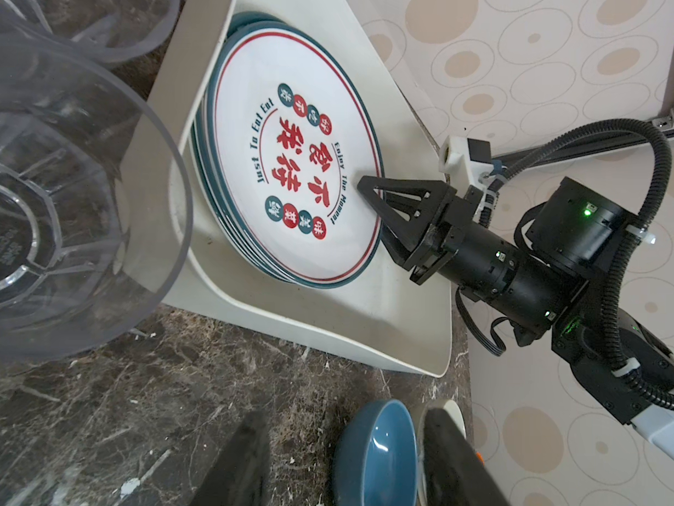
Input: Up-down offset from the TCP line to the top plate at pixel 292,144, per the wrist camera in inches? Number only. Use signs: + is up.
Output: +0.1
Input: how far forward must the claw go to be level with the top plate
(Unit: inches) Number only.
Output: 9.6
Input: Estimate the left/right move needed to align the gripper with the top plate. (Unit: inches) Number only. Positive means right.
Output: -1.6
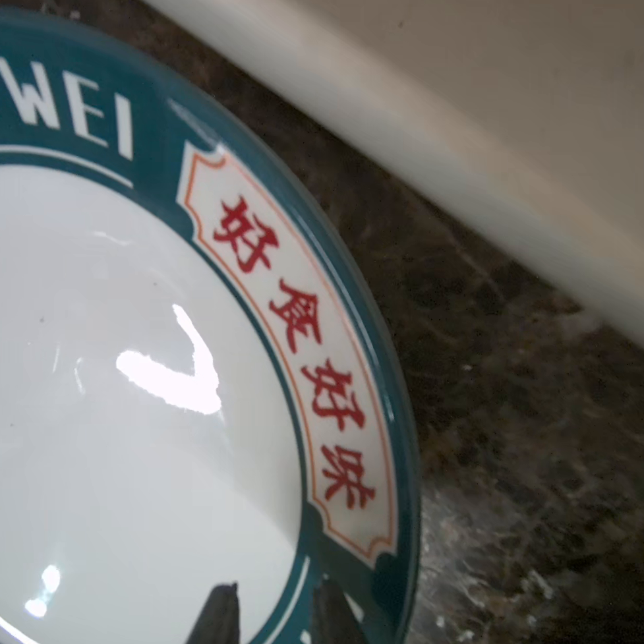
Input: Up-down offset from the TCP line to the plate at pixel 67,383, per the wrist camera in inches? Number only. Use signs: + is up.
Output: +1.0
Input: how far forward must the claw go to be level with the plate
(Unit: inches) Number only.
Output: 1.7
Input: Estimate the left/right move needed to align the gripper with the plate. (Unit: inches) Number only. Use signs: + is right.
Output: -2.2
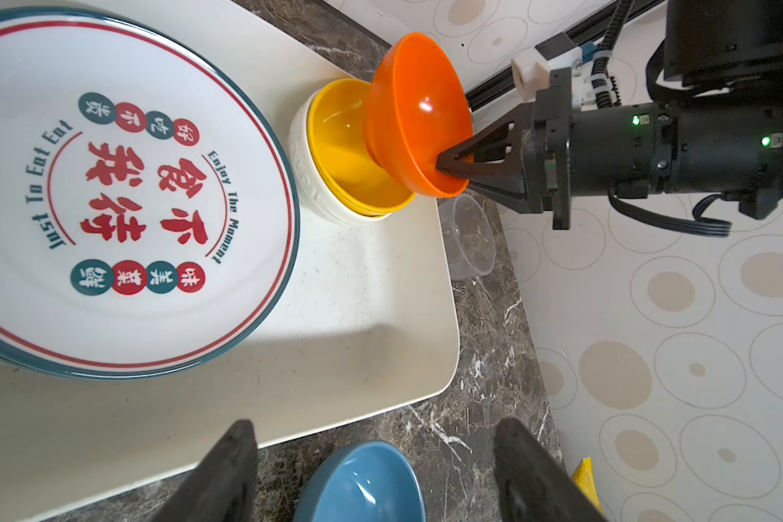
Input: Up-down offset from the TCP line to the plate at pixel 82,212, per the wrist camera in inches? Number only. Count up as positive.
Output: +0.4
Input: how far forward must the claw go to be level with the blue bowl at pixel 359,516
(Unit: inches) Number only.
Output: 4.1
Input: Estimate the left/right move needed to align the gripper with the blue bowl at pixel 359,516. (Unit: inches) Number only. Count right as positive.
Output: -0.4
